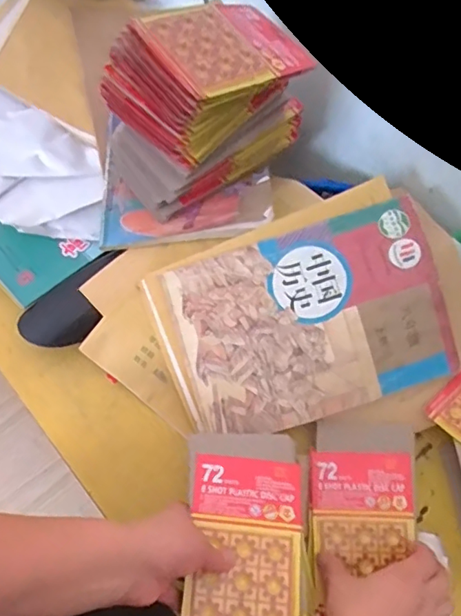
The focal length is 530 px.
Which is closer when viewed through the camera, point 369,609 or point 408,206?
point 369,609

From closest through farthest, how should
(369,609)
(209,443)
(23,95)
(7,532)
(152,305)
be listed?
(7,532) → (369,609) → (209,443) → (152,305) → (23,95)

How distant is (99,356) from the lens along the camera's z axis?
550mm

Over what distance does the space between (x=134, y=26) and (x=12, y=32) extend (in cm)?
25.7

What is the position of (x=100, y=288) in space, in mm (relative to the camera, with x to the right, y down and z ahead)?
(-137, -20, 555)

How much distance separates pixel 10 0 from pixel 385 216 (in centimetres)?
48.9

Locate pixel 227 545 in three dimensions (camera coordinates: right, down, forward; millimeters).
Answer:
(-3, 205, 442)

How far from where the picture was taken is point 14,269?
59.6 cm

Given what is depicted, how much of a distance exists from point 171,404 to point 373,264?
0.246m

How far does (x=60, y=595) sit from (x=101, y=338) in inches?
11.29

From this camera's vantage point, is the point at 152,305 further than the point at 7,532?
Yes

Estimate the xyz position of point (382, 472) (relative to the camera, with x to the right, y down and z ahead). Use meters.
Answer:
(0.149, 0.162, 0.522)

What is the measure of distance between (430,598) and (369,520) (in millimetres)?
91

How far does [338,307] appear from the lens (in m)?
0.531

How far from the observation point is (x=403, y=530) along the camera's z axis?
0.503 m

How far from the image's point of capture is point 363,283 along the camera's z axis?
0.530m

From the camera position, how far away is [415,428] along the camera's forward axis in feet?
1.743

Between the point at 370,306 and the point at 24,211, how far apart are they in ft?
1.257

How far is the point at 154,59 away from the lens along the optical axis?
45.7 cm

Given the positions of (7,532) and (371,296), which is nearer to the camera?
(7,532)

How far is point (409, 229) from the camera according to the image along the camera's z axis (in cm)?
53.9

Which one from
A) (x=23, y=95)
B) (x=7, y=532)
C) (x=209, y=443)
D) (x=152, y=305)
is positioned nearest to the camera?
(x=7, y=532)

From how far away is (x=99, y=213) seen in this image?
1.985 feet
